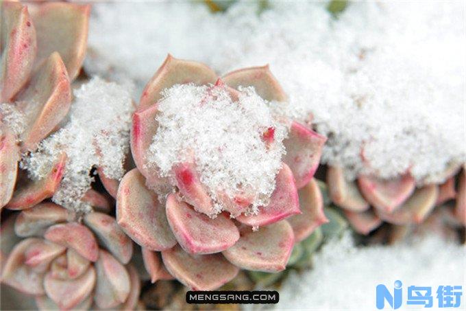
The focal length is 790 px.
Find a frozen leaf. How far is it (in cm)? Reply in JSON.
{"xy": [142, 213], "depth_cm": 18.2}
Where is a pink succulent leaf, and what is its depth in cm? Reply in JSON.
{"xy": [44, 101], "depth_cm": 18.4}
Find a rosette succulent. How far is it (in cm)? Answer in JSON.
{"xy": [217, 175], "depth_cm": 18.0}
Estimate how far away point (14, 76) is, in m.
0.185
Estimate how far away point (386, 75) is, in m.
0.211
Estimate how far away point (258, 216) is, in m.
0.181
